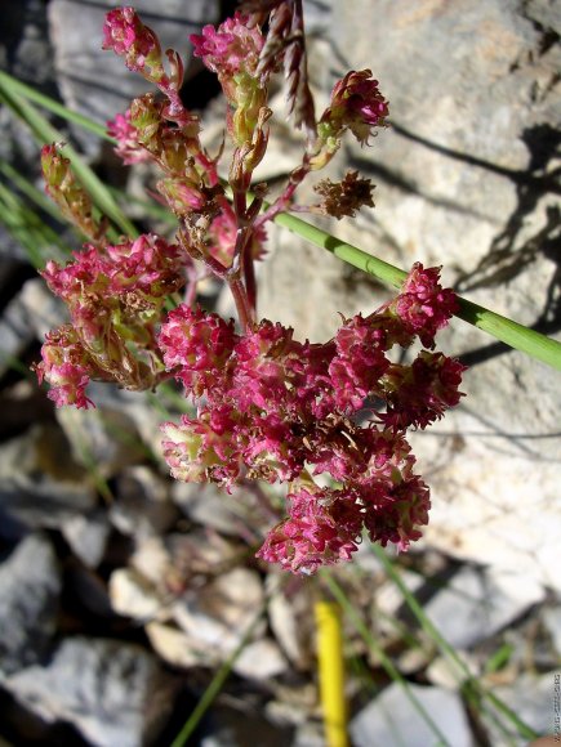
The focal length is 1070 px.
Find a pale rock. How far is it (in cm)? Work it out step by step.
Position in the image: (481, 604)
Endpoints: (431, 621), (539, 584)
Size in the image = √((539 - 431)² + (621 - 584)²) = 114 px
Actual size ≈ 3.5 cm
Distance = focal length · actual size / size in the image = 1070 · 3.5 / 114 = 32.9 cm
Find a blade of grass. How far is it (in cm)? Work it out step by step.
Position in the image: (450, 649)
Endpoints: (370, 546), (525, 737)
Size in the image = √((525 - 370)² + (737 - 546)²) = 246 px
Actual size ≈ 5.9 cm
Distance = focal length · actual size / size in the image = 1070 · 5.9 / 246 = 25.7 cm
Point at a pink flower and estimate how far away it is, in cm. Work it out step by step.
Position in the image: (314, 532)
Endpoints: (267, 560), (355, 506)
Size in the image = √((355 - 267)² + (560 - 506)²) = 103 px
Actual size ≈ 1.9 cm
Distance = focal length · actual size / size in the image = 1070 · 1.9 / 103 = 19.7 cm
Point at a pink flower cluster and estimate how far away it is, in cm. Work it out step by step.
Position in the image: (314, 419)
Endpoints: (167, 424), (440, 416)
Size in the image = √((440 - 167)² + (424 - 416)²) = 273 px
Actual size ≈ 5.0 cm
Distance = focal length · actual size / size in the image = 1070 · 5.0 / 273 = 19.6 cm
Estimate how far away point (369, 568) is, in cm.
34.0
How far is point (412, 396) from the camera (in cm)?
19.6
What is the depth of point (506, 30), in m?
0.24
